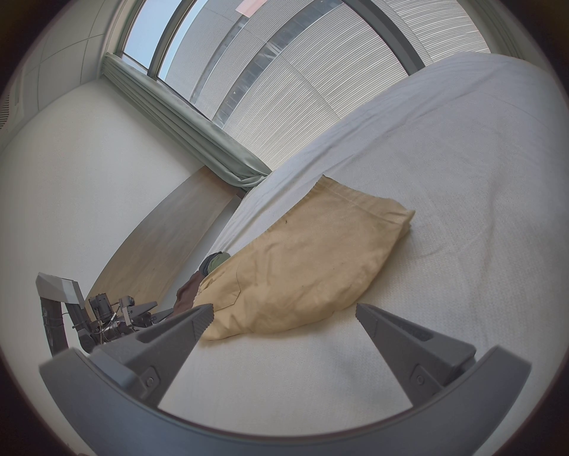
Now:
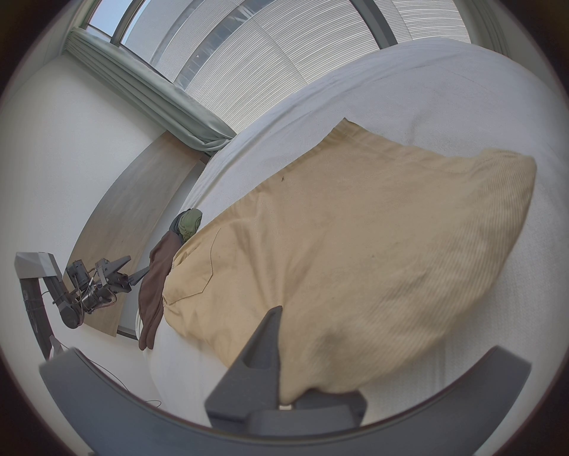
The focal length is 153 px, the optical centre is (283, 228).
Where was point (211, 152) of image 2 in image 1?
[247, 188]
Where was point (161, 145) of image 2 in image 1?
[199, 179]
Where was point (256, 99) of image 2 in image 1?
[290, 136]
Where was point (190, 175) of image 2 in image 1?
[226, 210]
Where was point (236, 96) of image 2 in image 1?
[270, 134]
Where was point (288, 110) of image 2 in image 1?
[323, 151]
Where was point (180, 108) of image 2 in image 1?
[217, 145]
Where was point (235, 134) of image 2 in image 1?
[269, 172]
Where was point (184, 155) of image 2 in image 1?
[221, 190]
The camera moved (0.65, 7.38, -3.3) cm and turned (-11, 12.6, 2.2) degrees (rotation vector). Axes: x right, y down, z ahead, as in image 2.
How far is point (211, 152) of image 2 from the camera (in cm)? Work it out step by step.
Same point in image 1: (247, 188)
Lens distortion: too large to triangulate
Depth: about 116.1 cm
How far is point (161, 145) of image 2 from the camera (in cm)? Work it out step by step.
Same point in image 1: (199, 179)
Lens distortion: too large to triangulate
Depth: about 90.7 cm
